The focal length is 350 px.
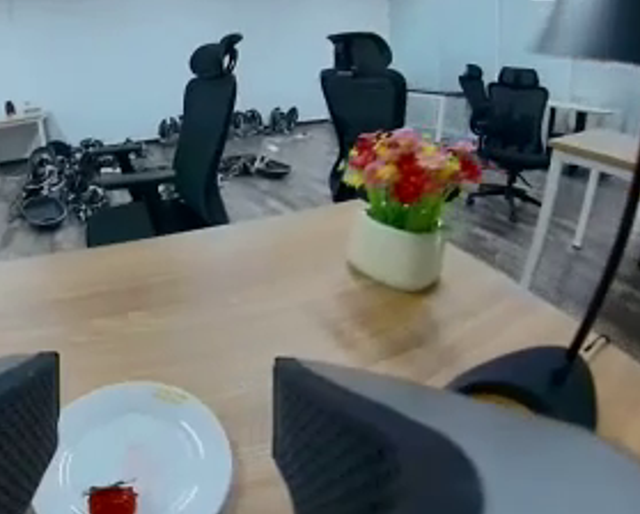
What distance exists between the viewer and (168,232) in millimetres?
1050

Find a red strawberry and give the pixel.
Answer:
(113, 512)

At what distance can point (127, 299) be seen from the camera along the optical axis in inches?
15.81

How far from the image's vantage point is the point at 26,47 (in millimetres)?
2883

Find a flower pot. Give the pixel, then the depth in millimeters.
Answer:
(397, 237), 465 millimeters

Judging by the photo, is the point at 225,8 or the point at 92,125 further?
the point at 225,8

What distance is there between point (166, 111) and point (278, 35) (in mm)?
2283

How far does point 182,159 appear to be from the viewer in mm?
1344

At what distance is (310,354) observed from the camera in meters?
0.38

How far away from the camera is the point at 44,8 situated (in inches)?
110.90

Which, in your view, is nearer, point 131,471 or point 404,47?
point 131,471

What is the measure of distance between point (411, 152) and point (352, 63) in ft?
3.97

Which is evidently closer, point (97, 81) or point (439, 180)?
point (439, 180)

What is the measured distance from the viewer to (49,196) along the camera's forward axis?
2219 mm

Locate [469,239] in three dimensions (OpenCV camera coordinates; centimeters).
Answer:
(99.6, -9.3, 245.5)

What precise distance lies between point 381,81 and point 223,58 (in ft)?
2.11

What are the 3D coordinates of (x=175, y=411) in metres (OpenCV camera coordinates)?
(-0.113, 0.139, 0.277)

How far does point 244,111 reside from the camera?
5232mm

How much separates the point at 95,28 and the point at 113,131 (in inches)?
61.46

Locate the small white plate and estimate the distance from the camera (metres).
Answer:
[170,441], 0.255 metres
